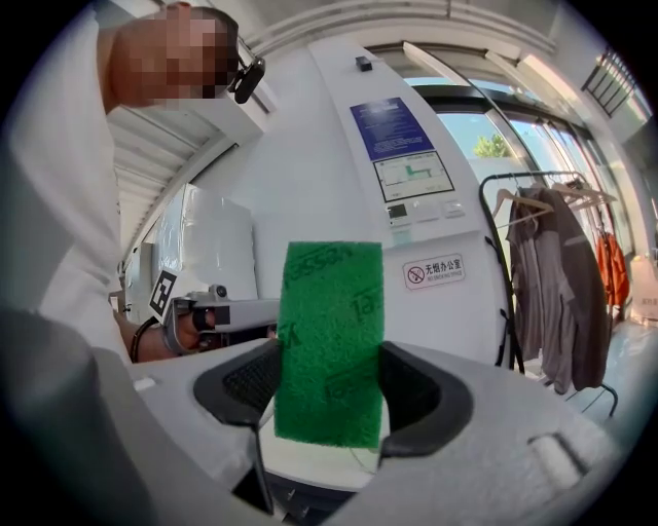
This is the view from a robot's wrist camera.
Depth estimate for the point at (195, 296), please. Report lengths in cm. 14.1 cm
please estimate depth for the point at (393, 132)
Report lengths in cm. 58.3 cm
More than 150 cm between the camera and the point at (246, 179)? No
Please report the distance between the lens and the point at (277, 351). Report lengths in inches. 3.0 in
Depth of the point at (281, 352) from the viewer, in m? 0.081 m
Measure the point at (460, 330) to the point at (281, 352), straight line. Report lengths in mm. 692 mm
